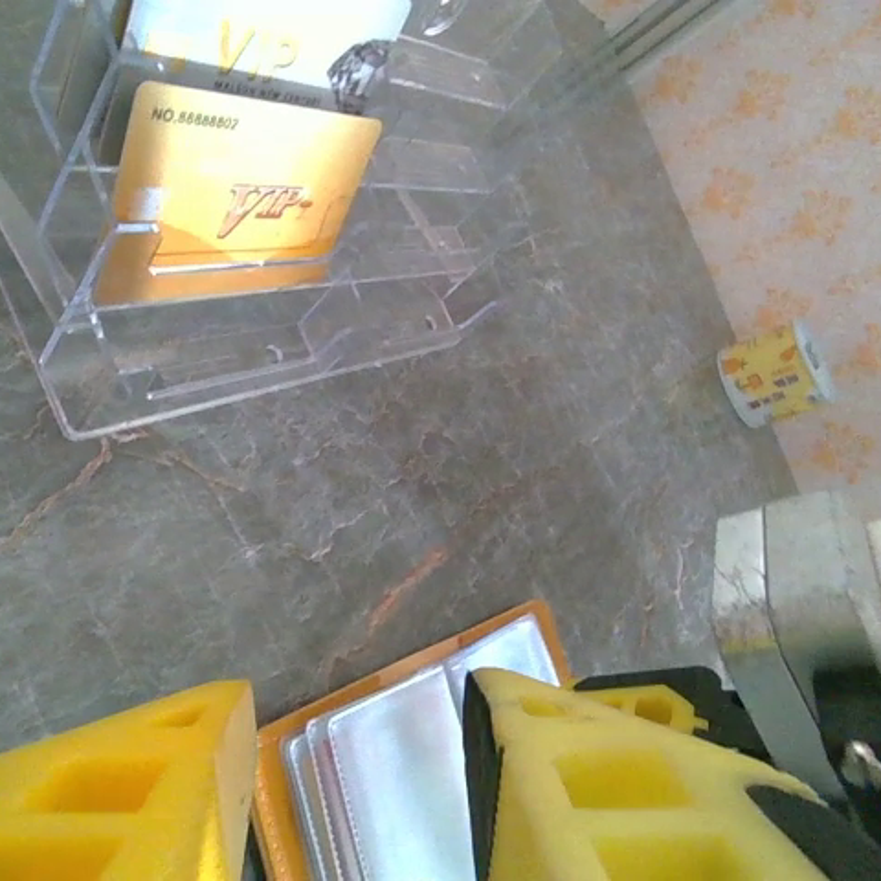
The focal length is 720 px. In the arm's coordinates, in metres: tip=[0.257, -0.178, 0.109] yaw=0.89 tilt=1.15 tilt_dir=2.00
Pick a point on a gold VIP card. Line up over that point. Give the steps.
Gold VIP card: at (235, 193)
Going straight down, the gripper lands at: (46, 763)
Offset right in the image ≈ 0.000 m
Offset up in the image ≈ 0.131 m
Image right, in the arm's axes = (cos(yaw), sin(yaw)) = (cos(0.89), sin(0.89)) = (0.629, 0.777)
Image up, in the arm's axes = (-sin(yaw), cos(yaw)) = (-0.777, 0.629)
Move = offset right * image right + offset up * image up = 0.000 * (0.629, 0.777) + 0.131 * (-0.777, 0.629) = (-0.102, 0.082) m
New position = tip + move = (0.257, -0.178) + (-0.102, 0.082) = (0.155, -0.096) m
Distance to move = sqrt((-0.102)^2 + 0.082^2) = 0.131 m
Already lined up (within 0.02 m)? 0.131 >= 0.02, so no
